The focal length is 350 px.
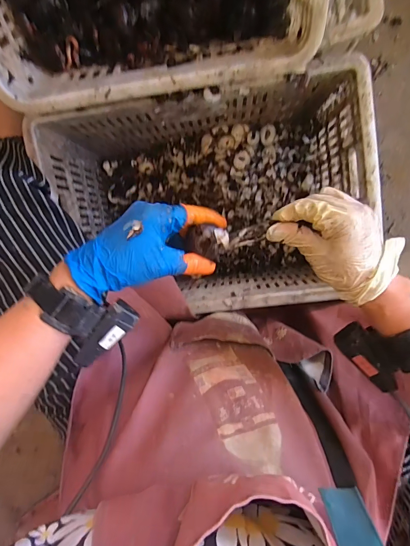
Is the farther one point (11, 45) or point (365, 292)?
point (11, 45)

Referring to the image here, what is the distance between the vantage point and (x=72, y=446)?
0.397 metres

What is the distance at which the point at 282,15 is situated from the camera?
389mm

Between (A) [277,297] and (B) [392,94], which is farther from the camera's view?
(B) [392,94]

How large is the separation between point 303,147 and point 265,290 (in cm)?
33.6

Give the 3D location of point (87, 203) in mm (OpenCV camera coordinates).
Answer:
(-212, -126, 624)

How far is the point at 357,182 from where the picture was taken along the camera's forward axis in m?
0.499

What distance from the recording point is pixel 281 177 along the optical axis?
26.10 inches

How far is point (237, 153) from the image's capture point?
0.620 m

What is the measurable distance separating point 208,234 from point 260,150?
14.30 inches

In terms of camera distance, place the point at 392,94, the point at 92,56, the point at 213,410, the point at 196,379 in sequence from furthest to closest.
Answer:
the point at 392,94, the point at 92,56, the point at 196,379, the point at 213,410

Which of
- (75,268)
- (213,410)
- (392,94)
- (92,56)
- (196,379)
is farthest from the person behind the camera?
(392,94)

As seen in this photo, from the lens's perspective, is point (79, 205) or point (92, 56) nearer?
point (92, 56)

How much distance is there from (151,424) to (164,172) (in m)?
0.499

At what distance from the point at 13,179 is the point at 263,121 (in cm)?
41.6

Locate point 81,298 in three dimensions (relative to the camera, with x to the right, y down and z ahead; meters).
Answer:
(-0.107, 0.022, 0.300)

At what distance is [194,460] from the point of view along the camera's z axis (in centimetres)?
29.6

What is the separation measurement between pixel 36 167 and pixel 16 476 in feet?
2.947

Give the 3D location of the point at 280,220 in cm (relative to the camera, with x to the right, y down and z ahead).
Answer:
(7.4, -5.2, 33.8)

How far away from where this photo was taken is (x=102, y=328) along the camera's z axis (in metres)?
0.328

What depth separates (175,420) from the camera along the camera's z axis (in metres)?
0.337

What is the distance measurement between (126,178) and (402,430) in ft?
2.077

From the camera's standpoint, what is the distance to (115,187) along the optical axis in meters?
0.735
